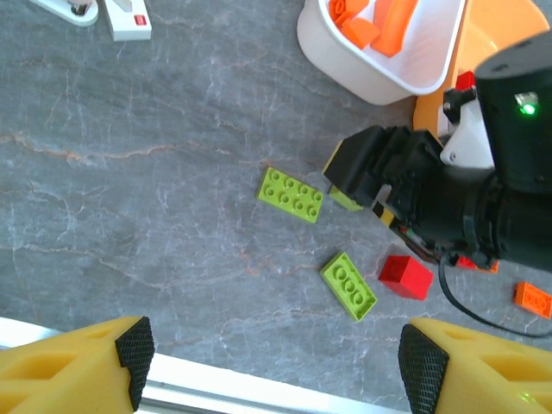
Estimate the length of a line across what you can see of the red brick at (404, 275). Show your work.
True size ≈ 5.0 cm
Opposite edges: (383, 266), (429, 287)
Size in pixels = sqrt((429 - 383)^2 + (287 - 266)^2) = 51 px
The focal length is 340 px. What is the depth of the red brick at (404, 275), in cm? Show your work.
Depth = focal length * true size / size in pixels = 340 * 5.0 / 51 = 33.3 cm
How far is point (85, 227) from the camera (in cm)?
25.6
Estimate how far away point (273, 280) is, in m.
0.315
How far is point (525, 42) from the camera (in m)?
0.163
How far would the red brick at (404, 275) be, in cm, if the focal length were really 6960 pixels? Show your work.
Depth = focal length * true size / size in pixels = 6960 * 5.0 / 51 = 682.4 cm
